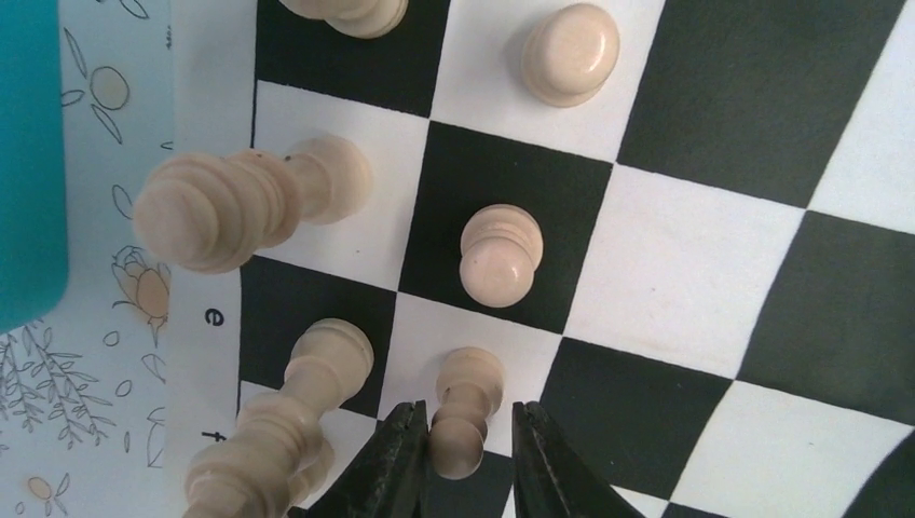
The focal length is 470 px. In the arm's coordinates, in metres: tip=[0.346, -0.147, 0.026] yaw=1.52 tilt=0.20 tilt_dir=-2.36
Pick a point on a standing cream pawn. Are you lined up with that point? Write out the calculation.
Standing cream pawn: at (467, 394)
Spot straight below the gripper: (468, 426)
Error right in the image ≈ 0.000 m
Error up in the image ≈ 0.006 m
Image right, in the arm's axes = (cos(yaw), sin(yaw)) = (cos(1.52), sin(1.52)) = (0.051, 0.999)
Image up, in the arm's axes = (-sin(yaw), cos(yaw)) = (-0.999, 0.051)
Move = error right · image right + error up · image up = 0.000 · (0.051, 0.999) + 0.006 · (-0.999, 0.051) = (-0.006, 0.000) m
Goal = tip + move = (0.346, -0.147) + (-0.006, 0.000) = (0.340, -0.147) m
Distance to move = √((-0.006)² + 0.000²) = 0.006 m
Lined up (within 0.02 m)? 0.006 < 0.02, so yes
